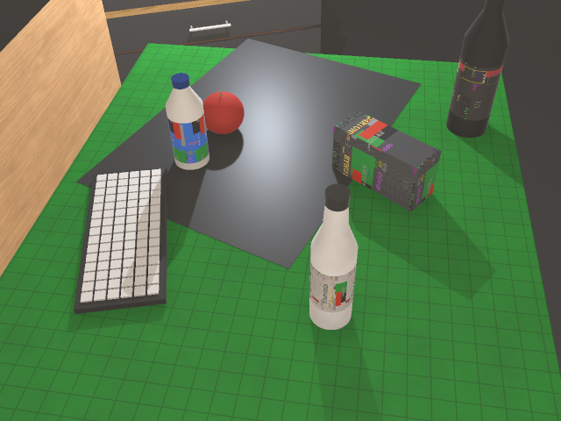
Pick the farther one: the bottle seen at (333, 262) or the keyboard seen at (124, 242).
The keyboard.

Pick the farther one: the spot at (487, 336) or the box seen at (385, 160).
The box seen at (385, 160).

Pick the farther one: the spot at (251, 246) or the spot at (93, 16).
The spot at (93, 16).

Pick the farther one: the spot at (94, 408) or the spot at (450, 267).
The spot at (450, 267).

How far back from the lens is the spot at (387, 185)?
Approximately 102.6 cm.

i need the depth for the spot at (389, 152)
Approximately 98.8 cm.

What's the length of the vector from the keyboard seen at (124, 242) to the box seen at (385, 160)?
Approximately 43.7 cm.

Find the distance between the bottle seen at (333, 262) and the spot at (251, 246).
Approximately 24.0 cm.

